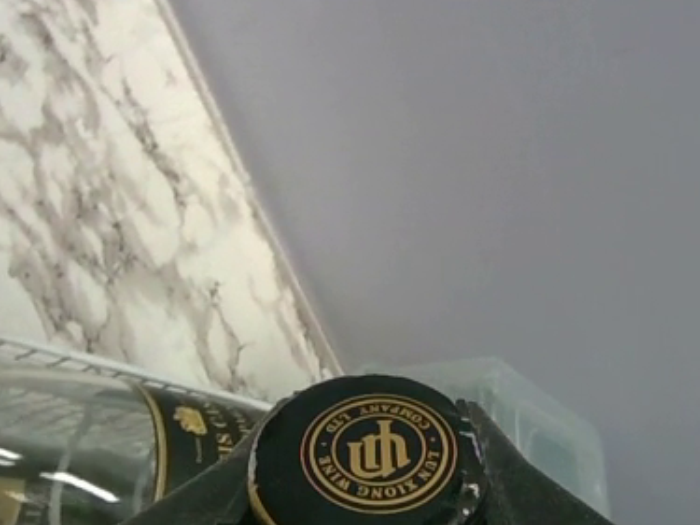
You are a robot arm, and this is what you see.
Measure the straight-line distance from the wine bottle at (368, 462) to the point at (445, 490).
10 millimeters.
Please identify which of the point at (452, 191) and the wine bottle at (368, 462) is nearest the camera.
The wine bottle at (368, 462).
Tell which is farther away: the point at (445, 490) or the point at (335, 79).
The point at (335, 79).
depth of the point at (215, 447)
288 millimeters.
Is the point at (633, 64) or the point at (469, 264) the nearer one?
The point at (633, 64).
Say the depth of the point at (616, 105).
502 millimeters.
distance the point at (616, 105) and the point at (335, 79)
220 millimeters.
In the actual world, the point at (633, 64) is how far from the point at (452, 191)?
163 millimeters.
